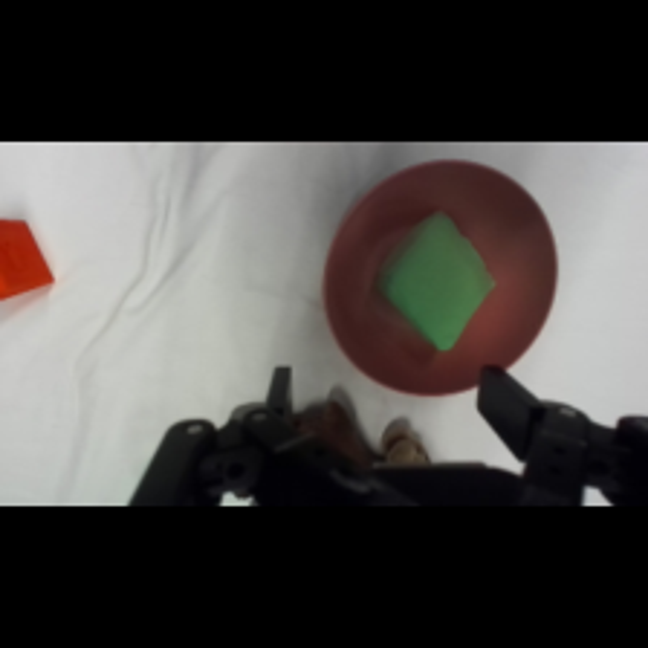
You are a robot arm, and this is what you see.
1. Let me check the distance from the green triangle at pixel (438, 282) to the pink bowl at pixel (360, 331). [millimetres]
Approximately 75 mm.
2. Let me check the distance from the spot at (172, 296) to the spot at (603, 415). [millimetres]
Approximately 436 mm.
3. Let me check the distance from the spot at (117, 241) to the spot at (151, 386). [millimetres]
Approximately 133 mm.
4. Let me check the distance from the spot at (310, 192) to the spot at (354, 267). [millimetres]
Approximately 74 mm.
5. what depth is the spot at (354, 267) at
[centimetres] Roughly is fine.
Approximately 30 cm.
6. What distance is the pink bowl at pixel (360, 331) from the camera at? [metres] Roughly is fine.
Approximately 0.30 m.
